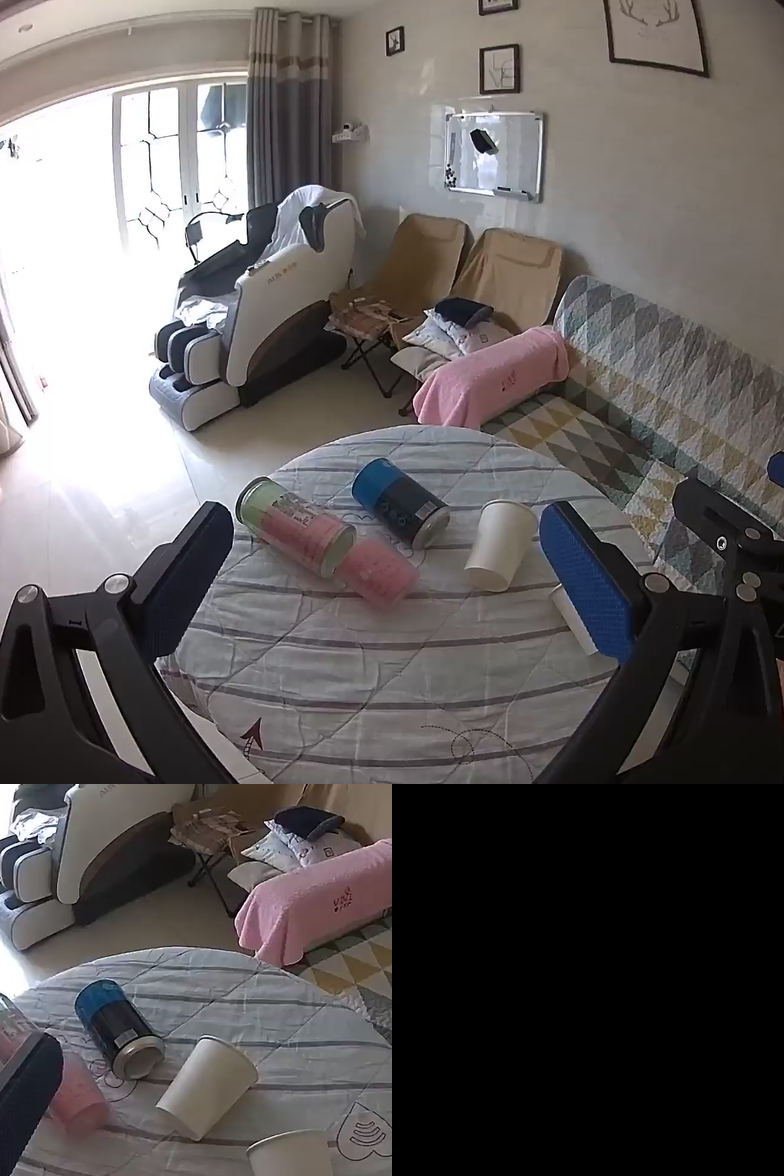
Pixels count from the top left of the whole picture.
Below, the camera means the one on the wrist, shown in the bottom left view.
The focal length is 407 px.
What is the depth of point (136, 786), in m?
1.804
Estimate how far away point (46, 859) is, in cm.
167.6
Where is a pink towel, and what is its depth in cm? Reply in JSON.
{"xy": [321, 900], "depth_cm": 105.5}
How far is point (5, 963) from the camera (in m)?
1.713
